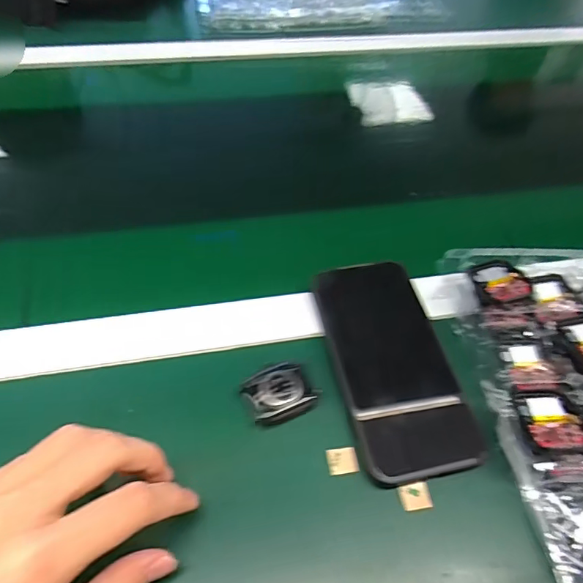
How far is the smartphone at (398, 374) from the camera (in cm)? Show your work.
Opposite edges: (361, 265), (428, 478)
Real size parallel to the image plane ~ 15.3 cm
Apparent size = sqrt((428 - 361)**2 + (478 - 265)**2) = 223 px
Focal length ~ 480 px
Depth = focal length * real size / apparent size = 480 * 15.3 / 223 = 32.9 cm
